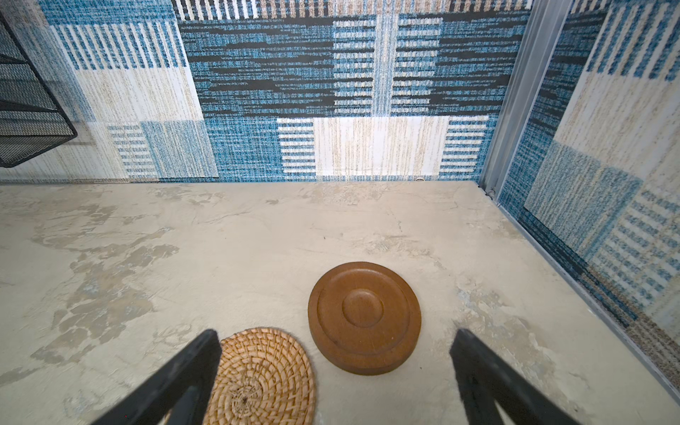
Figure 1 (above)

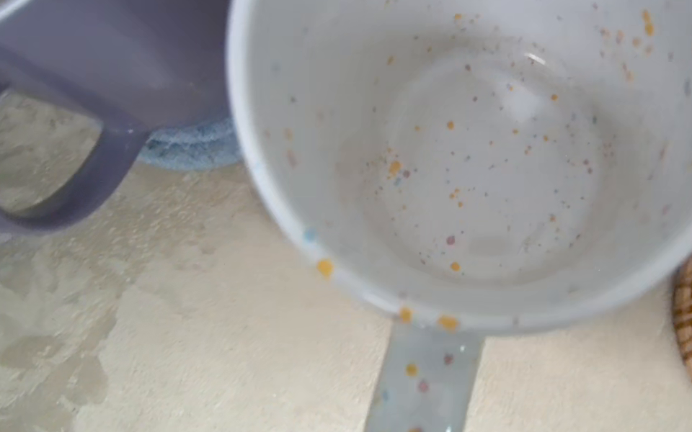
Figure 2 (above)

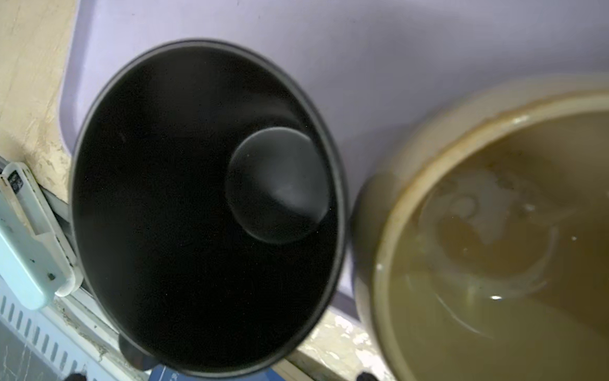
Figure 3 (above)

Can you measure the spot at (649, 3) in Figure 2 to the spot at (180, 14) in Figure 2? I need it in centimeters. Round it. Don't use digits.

eleven centimetres

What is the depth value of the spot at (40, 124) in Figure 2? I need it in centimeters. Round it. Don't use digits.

twenty-three centimetres

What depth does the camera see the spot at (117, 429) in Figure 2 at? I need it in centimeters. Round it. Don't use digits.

twenty-one centimetres

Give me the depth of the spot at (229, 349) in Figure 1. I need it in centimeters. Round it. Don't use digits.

twenty-one centimetres

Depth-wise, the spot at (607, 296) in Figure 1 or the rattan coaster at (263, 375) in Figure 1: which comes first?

the rattan coaster at (263, 375) in Figure 1

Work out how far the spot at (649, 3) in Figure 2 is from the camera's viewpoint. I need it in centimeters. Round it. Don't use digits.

nine centimetres

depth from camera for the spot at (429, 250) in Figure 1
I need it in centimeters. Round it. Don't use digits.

thirty-one centimetres

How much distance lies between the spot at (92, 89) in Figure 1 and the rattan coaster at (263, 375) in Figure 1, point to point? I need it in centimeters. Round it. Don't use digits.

fifty-seven centimetres

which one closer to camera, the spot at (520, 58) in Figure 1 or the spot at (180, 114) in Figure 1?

the spot at (520, 58) in Figure 1

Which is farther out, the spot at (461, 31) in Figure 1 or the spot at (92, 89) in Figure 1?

the spot at (92, 89) in Figure 1

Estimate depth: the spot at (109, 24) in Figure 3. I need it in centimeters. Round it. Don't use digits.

twenty centimetres

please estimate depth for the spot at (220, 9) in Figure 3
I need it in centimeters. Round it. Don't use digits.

nineteen centimetres

